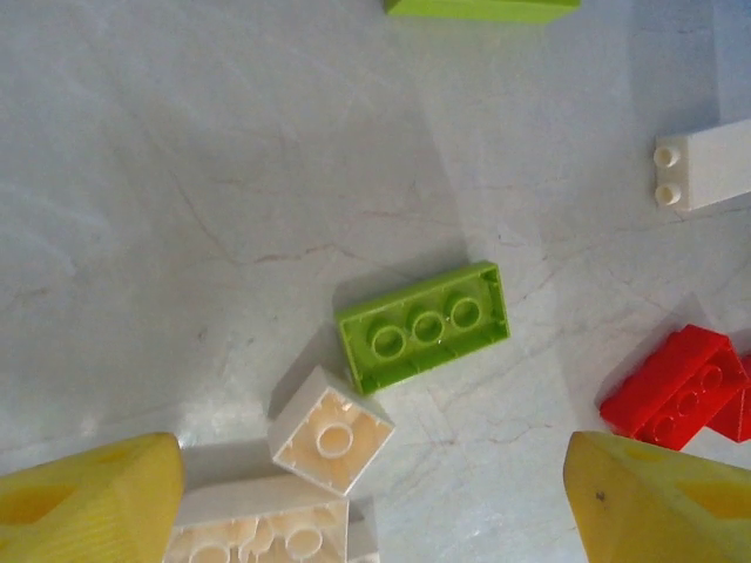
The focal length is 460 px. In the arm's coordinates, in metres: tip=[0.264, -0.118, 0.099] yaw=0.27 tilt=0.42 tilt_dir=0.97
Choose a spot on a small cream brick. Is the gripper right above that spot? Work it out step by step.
Small cream brick: at (332, 431)
Going straight down, the gripper lands at: (298, 338)
Gap right in the image: about 0.007 m
Gap up in the image: about -0.028 m
Image right, in the arm's axes = (cos(yaw), sin(yaw)) = (cos(0.27), sin(0.27)) = (0.964, 0.267)
Image up, in the arm's axes = (-sin(yaw), cos(yaw)) = (-0.267, 0.964)
Move = gap right * image right + gap up * image up = 0.007 * (0.964, 0.267) + (-0.028) * (-0.267, 0.964) = (0.014, -0.025) m
New position = tip + move = (0.264, -0.118) + (0.014, -0.025) = (0.278, -0.143) m
Length of the move = sqrt(0.014^2 + (-0.025)^2) = 0.029 m
Lined up (within 0.02 m)? 0.029 >= 0.02, so no
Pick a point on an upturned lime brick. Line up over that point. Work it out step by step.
Upturned lime brick: at (424, 326)
Going straight down, the gripper lands at: (298, 338)
Gap right in the image: about 0.046 m
Gap up in the image: about 0.003 m
Image right, in the arm's axes = (cos(yaw), sin(yaw)) = (cos(0.27), sin(0.27)) = (0.964, 0.267)
Image up, in the arm's axes = (-sin(yaw), cos(yaw)) = (-0.267, 0.964)
Move = gap right * image right + gap up * image up = 0.046 * (0.964, 0.267) + 0.003 * (-0.267, 0.964) = (0.044, 0.015) m
New position = tip + move = (0.264, -0.118) + (0.044, 0.015) = (0.308, -0.103) m
Length of the move = sqrt(0.044^2 + 0.015^2) = 0.046 m
Lined up already (within 0.02 m)? 0.046 >= 0.02, so no
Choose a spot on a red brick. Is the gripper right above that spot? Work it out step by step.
Red brick: at (676, 385)
Going straight down, the gripper lands at: (298, 338)
Gap right in the image: about 0.162 m
Gap up in the image: about -0.031 m
Image right, in the arm's axes = (cos(yaw), sin(yaw)) = (cos(0.27), sin(0.27)) = (0.964, 0.267)
Image up, in the arm's axes = (-sin(yaw), cos(yaw)) = (-0.267, 0.964)
Move = gap right * image right + gap up * image up = 0.162 * (0.964, 0.267) + (-0.031) * (-0.267, 0.964) = (0.164, 0.013) m
New position = tip + move = (0.264, -0.118) + (0.164, 0.013) = (0.428, -0.105) m
Length of the move = sqrt(0.164^2 + 0.013^2) = 0.165 m
Lined up (within 0.02 m)? 0.165 >= 0.02, so no
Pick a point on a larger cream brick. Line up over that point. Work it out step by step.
Larger cream brick: at (264, 529)
Going straight down, the gripper lands at: (298, 338)
Gap right in the image: about -0.018 m
Gap up in the image: about -0.064 m
Image right, in the arm's axes = (cos(yaw), sin(yaw)) = (cos(0.27), sin(0.27)) = (0.964, 0.267)
Image up, in the arm's axes = (-sin(yaw), cos(yaw)) = (-0.267, 0.964)
Move = gap right * image right + gap up * image up = -0.018 * (0.964, 0.267) + (-0.064) * (-0.267, 0.964) = (0.000, -0.067) m
New position = tip + move = (0.264, -0.118) + (0.000, -0.067) = (0.264, -0.185) m
Length of the move = sqrt(0.000^2 + (-0.067)^2) = 0.067 m
Lined up already (within 0.02 m)? 0.067 >= 0.02, so no
